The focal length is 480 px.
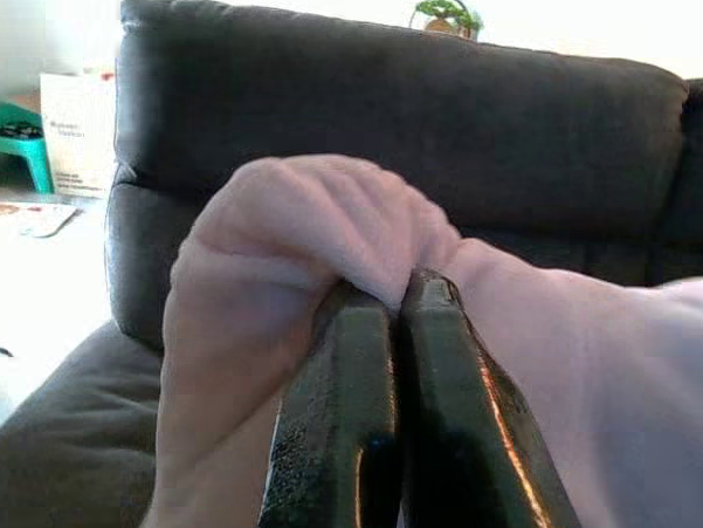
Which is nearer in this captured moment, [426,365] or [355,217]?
[426,365]

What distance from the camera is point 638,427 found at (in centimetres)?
9.4

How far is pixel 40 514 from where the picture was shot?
363 mm

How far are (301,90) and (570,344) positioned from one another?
469mm

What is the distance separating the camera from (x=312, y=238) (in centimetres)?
9.4

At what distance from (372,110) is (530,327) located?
45.2 cm

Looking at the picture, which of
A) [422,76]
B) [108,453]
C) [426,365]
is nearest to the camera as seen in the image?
[426,365]

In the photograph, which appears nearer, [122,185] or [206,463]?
[206,463]

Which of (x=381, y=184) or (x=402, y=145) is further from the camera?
(x=402, y=145)

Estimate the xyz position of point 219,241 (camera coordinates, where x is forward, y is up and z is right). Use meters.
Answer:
(0.106, 0.005, -0.029)

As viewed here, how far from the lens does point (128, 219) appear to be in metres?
0.560

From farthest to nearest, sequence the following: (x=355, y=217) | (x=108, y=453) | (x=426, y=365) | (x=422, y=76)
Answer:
1. (x=422, y=76)
2. (x=108, y=453)
3. (x=355, y=217)
4. (x=426, y=365)

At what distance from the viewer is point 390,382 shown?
6.2 cm

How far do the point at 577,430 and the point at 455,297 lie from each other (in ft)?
0.133

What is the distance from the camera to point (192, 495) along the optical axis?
0.103 metres

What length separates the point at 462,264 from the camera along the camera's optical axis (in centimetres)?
11.8

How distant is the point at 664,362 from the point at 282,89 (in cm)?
48.4

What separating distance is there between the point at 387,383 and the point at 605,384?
63 millimetres

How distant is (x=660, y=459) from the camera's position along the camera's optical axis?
90 millimetres

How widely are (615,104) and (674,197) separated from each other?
14.7 cm

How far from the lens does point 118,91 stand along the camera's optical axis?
1.771 feet

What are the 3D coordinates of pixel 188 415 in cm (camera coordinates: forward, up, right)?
(11.1, -3.5, -3.8)

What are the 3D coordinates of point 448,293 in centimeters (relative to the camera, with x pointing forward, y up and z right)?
(8.3, -0.5, 1.7)
